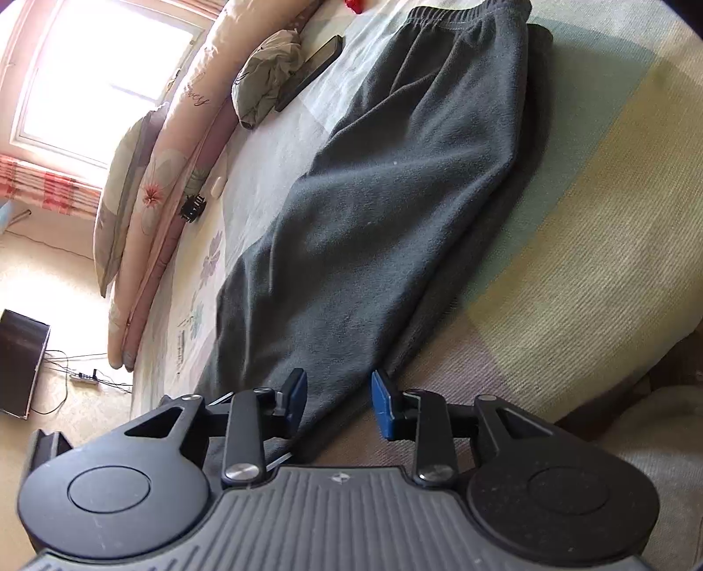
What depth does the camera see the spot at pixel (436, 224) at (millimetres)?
150 millimetres
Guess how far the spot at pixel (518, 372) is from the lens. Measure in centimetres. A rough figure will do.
12 centimetres
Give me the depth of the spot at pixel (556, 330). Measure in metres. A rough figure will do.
0.11 metres
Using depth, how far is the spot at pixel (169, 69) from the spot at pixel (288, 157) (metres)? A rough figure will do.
2.50 metres
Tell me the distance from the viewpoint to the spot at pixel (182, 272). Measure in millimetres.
724 millimetres
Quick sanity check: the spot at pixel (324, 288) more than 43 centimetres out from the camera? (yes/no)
no
